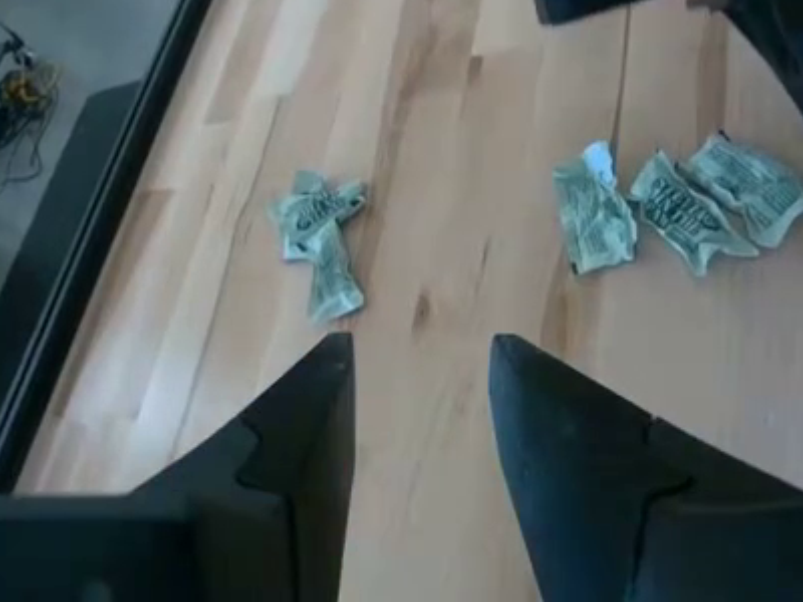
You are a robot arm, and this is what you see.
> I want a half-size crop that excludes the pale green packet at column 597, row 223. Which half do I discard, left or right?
Right
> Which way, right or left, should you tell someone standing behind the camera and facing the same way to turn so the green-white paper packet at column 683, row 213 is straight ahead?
Right
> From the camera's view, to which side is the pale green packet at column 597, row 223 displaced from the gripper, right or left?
Right
